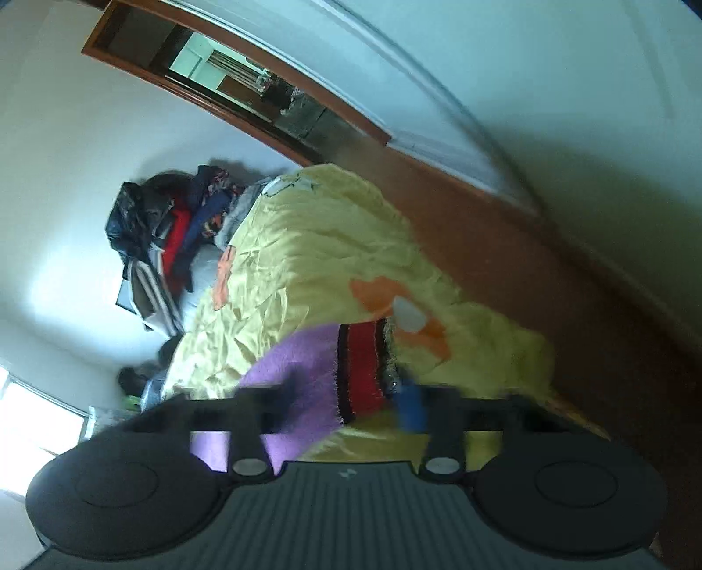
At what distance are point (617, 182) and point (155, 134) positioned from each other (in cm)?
238.0

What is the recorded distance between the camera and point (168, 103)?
166.9 cm

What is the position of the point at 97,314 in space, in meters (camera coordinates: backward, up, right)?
(-2.313, -0.185, -2.236)

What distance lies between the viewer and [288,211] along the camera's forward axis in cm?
34.4

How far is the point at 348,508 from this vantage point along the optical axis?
46 mm

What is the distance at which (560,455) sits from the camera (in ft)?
0.169

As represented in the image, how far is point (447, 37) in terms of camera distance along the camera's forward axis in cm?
21.3

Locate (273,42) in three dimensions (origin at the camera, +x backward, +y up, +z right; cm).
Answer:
(-78.0, 78.0, -23.0)

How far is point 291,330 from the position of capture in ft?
0.666

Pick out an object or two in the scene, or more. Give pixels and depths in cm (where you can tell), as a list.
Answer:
- doorway [246,88]: 320.7 cm
- red-striped sleeve cuff [361,373]
- bedspread [306,245]: 28.0 cm
- brown floor [526,272]

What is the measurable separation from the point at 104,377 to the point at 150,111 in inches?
99.26

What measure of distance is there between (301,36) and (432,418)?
0.780 metres

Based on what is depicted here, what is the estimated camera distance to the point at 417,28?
229 mm

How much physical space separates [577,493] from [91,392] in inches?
138.44

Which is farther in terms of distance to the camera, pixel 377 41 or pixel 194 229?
pixel 194 229

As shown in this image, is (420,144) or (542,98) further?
(420,144)

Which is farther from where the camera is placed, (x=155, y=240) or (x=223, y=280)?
(x=155, y=240)

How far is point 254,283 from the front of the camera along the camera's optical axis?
0.973ft
